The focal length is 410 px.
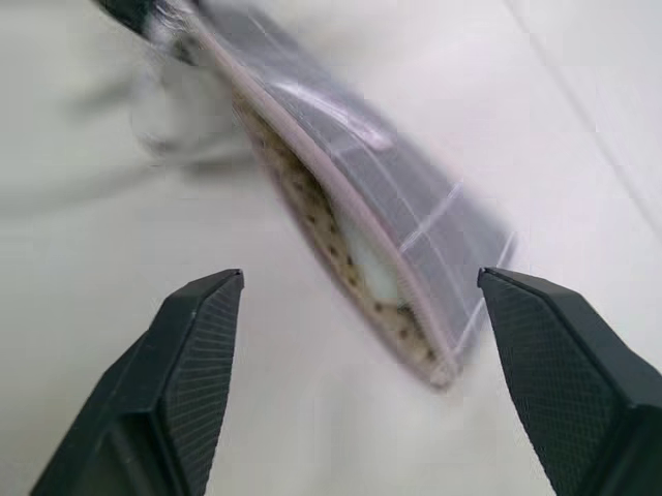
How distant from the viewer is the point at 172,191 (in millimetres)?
189

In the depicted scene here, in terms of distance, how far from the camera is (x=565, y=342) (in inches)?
2.63

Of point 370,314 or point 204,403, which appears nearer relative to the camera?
point 204,403

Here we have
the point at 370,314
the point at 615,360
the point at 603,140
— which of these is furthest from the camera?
the point at 603,140

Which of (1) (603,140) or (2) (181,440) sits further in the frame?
(1) (603,140)

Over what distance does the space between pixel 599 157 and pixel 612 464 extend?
0.978ft

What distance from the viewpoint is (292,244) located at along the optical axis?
0.197 meters

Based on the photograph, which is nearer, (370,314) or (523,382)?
(523,382)

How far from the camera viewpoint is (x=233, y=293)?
3.73 inches

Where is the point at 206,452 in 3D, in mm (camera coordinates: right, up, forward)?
(-21, -36, 72)

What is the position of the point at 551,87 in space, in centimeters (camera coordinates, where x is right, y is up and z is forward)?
(17.2, 12.2, 30.6)

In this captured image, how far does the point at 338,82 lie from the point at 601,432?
8.65 inches

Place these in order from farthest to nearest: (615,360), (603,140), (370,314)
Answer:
(603,140)
(370,314)
(615,360)

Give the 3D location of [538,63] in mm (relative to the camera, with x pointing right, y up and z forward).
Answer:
(164, 142, 311)

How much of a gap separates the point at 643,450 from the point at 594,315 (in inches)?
0.86

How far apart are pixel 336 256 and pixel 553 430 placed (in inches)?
5.28

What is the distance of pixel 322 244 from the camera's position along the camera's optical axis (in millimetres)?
197

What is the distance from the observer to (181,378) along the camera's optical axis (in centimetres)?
6.3

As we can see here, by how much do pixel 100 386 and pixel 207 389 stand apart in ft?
0.060

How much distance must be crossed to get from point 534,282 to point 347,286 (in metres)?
0.117

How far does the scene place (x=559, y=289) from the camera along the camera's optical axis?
7.8cm

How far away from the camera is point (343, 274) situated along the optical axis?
19.6 centimetres

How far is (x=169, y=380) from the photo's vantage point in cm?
6.0
